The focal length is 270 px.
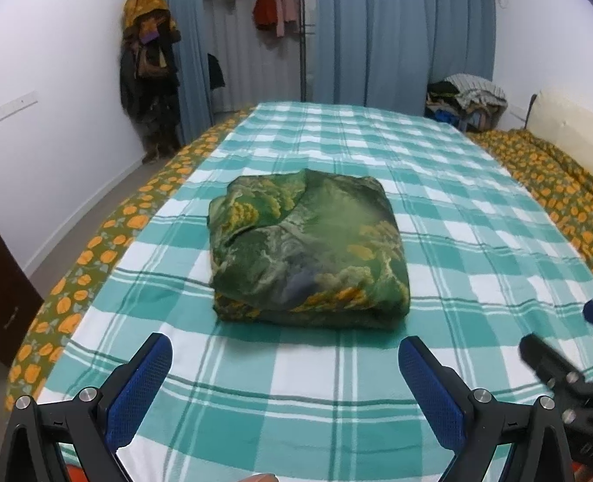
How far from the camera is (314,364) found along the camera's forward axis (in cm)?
31.4

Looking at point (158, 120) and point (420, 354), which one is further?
point (158, 120)

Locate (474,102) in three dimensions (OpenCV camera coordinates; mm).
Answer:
(1546, -1227, 1751)

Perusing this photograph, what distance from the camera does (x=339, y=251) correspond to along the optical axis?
332 millimetres

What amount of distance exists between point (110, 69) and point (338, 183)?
233.6 cm

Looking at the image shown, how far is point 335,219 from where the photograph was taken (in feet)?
1.250

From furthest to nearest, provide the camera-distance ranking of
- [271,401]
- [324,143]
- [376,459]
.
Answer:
[324,143]
[271,401]
[376,459]

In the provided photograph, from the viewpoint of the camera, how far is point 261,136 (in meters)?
1.009

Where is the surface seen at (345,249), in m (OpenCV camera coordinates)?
(0.060, 0.011, 0.335)

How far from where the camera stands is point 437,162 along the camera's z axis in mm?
917

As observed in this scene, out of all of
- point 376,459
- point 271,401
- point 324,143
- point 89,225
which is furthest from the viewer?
point 89,225

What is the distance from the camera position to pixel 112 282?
41.7 centimetres

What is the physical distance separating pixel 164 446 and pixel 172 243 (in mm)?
379

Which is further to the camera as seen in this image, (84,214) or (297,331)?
(84,214)

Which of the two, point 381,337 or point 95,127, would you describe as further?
point 95,127

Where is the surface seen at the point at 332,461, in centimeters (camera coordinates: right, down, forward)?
(4.2, 23.0, 21.5)

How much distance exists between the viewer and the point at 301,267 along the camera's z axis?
316 millimetres

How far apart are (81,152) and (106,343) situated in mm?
1948

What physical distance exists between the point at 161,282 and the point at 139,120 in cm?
224.4

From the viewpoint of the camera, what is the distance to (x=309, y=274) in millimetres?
311

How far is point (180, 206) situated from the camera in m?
0.608

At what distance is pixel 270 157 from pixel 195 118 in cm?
196.4

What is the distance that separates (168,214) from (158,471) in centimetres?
53.0
